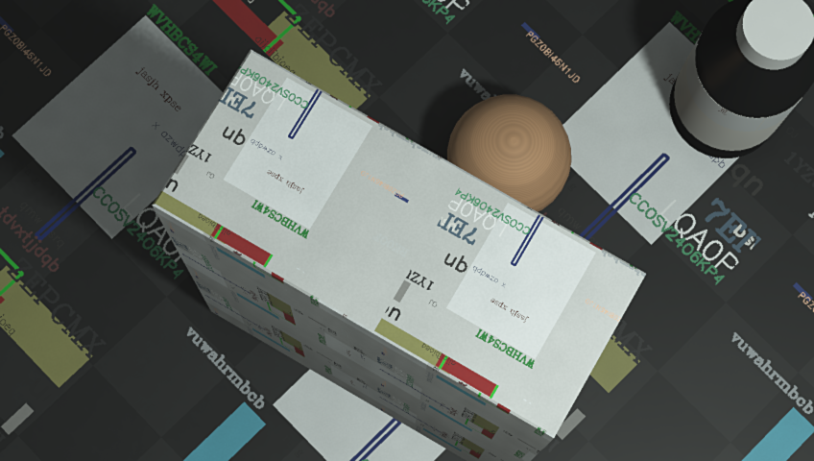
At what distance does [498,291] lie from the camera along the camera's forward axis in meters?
0.585

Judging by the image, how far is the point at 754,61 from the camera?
721 millimetres

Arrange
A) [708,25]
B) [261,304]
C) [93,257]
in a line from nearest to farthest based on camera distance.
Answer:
[261,304] < [708,25] < [93,257]

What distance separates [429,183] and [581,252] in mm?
57

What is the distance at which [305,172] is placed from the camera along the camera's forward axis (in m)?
0.593

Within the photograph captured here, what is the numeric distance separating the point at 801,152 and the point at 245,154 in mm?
333

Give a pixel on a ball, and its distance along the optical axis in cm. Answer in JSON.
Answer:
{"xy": [514, 148], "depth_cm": 76.1}

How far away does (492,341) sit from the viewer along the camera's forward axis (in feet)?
1.907

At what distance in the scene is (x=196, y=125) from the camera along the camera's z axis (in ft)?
2.690

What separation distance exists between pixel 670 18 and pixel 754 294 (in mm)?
139

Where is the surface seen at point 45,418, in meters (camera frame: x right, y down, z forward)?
(-0.165, 0.086, 0.789)

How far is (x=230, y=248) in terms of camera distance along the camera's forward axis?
0.587 m

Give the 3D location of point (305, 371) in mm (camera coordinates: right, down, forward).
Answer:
(-47, 65, 796)

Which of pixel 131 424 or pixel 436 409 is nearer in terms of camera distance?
pixel 436 409

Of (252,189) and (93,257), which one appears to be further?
(93,257)

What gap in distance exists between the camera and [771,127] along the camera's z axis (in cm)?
77.7

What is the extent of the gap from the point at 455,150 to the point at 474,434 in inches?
5.88

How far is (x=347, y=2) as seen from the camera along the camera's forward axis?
0.834 meters
